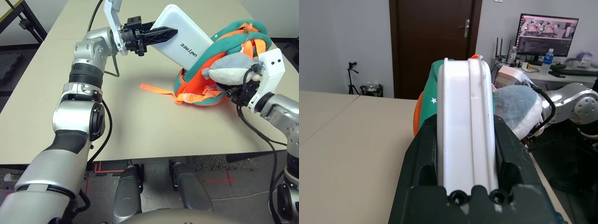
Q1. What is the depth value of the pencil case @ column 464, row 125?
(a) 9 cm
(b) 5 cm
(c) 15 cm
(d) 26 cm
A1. (a)

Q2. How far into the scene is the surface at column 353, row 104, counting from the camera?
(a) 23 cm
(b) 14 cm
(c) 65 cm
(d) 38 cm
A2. (c)

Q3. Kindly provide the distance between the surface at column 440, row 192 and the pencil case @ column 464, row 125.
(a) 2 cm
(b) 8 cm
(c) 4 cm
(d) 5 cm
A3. (c)

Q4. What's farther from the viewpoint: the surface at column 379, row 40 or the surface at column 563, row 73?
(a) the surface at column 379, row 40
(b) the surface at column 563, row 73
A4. (a)

